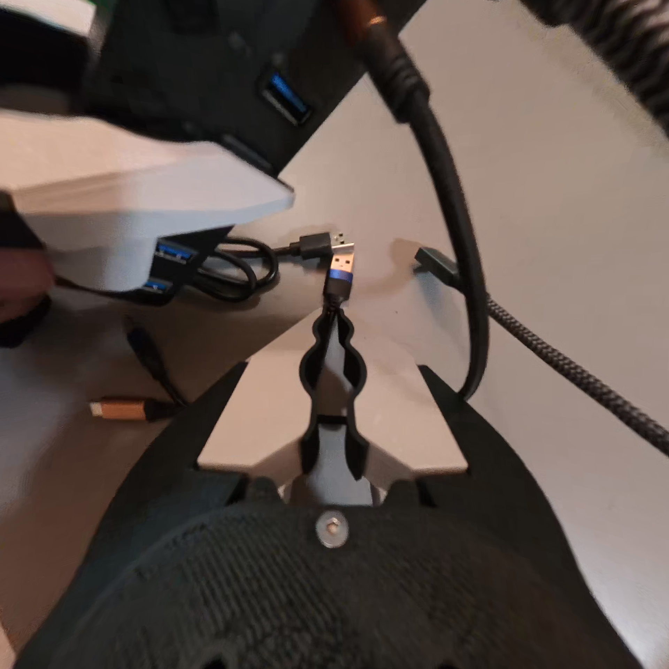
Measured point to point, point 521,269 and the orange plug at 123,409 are 23.2 centimeters apart.
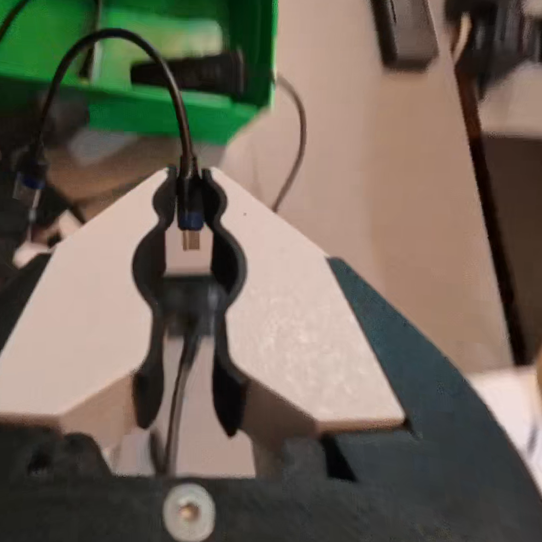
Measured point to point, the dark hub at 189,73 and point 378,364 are 32.9 centimeters apart.
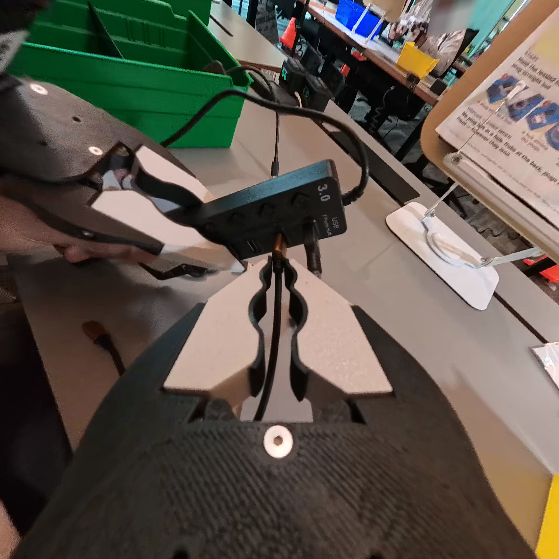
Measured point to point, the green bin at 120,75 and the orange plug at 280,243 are 26.5 centimeters apart.
